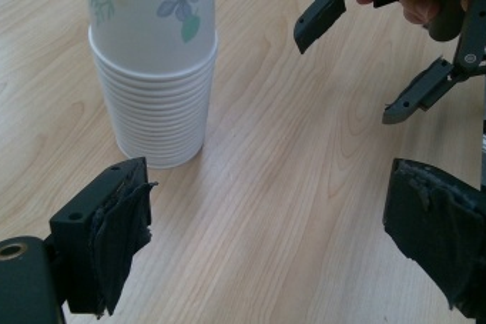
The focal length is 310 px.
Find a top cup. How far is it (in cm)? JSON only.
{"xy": [153, 34], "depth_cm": 14.4}
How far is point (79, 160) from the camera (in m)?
0.23
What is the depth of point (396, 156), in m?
0.29
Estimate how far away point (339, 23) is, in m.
0.38
